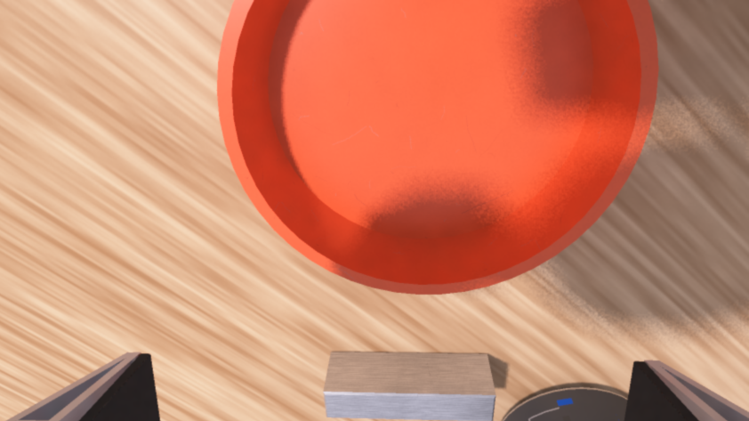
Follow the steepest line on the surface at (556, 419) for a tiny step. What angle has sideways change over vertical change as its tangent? 0°.
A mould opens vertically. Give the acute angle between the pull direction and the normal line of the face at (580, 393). 89°.
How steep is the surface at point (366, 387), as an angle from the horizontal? 90°.
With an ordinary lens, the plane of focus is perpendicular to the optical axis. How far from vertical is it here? 62°.
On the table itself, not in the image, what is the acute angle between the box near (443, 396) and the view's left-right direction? 2°.
